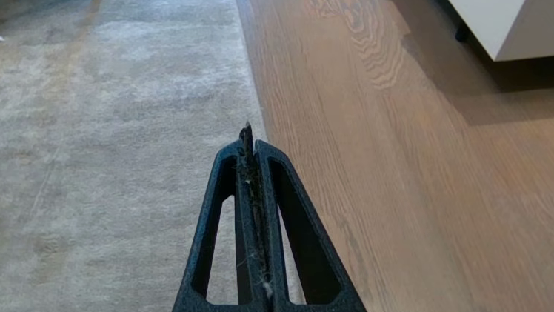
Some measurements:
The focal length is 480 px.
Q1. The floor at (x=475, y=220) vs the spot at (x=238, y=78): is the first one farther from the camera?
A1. No.

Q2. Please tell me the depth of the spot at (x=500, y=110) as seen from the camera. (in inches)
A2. 44.1

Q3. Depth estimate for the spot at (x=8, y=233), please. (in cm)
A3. 82.2

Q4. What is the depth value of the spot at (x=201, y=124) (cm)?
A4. 103.4

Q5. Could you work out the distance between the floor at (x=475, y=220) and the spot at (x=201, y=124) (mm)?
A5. 571

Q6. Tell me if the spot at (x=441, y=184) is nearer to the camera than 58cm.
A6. No.

